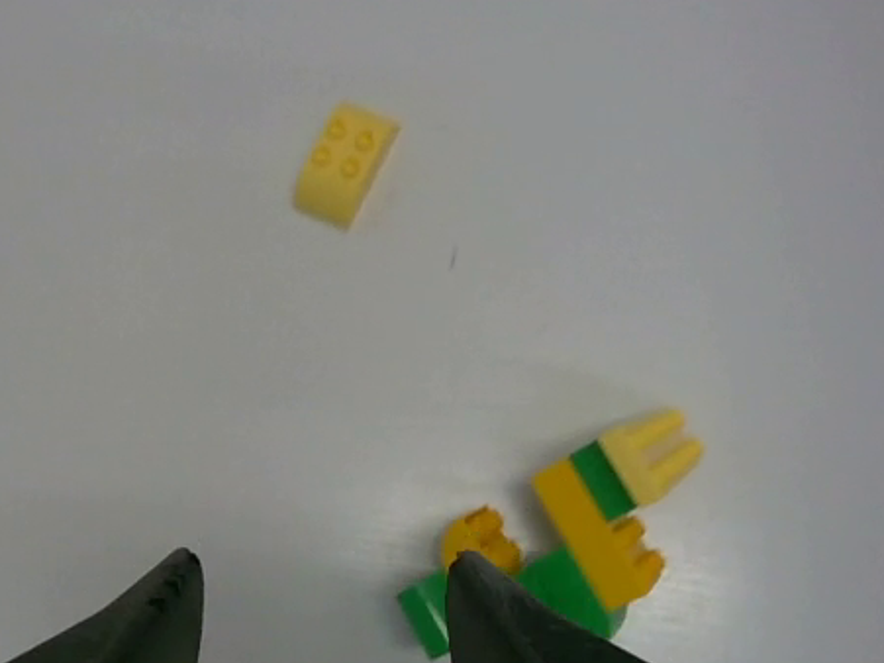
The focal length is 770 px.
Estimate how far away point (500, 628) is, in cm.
10.0
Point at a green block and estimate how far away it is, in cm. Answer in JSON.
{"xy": [608, 491], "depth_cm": 31.0}
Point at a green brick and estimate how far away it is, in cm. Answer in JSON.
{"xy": [551, 577], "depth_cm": 32.3}
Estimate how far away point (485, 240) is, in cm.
39.0
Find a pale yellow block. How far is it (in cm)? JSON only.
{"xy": [351, 148], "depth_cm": 39.5}
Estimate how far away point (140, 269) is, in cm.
40.7
